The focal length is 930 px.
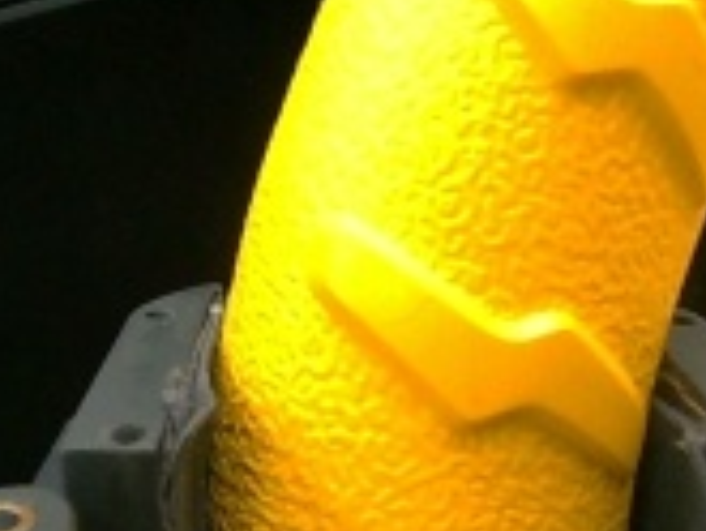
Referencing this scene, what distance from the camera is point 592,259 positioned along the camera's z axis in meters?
0.076

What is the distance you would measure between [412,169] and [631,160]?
0.018 meters

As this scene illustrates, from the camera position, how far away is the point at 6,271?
107.1 cm

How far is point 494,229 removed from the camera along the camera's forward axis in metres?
0.075

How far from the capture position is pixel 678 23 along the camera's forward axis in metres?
0.074

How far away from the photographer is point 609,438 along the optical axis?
3.17 inches

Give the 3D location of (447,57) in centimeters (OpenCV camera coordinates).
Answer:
(0.7, -1.6, 7.5)

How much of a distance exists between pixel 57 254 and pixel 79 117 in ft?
0.535

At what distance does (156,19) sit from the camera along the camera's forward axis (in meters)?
1.121

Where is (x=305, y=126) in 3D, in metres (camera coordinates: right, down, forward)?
(-0.004, -0.012, 0.083)

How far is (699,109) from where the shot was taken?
7.7 centimetres

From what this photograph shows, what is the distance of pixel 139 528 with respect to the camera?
0.242 feet

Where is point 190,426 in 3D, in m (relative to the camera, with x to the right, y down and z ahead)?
(-0.014, 0.014, 0.078)

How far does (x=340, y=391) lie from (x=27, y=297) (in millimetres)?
1079

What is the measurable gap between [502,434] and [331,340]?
0.053 feet

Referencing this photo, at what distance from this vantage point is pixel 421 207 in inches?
2.98

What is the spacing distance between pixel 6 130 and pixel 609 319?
3.513 ft
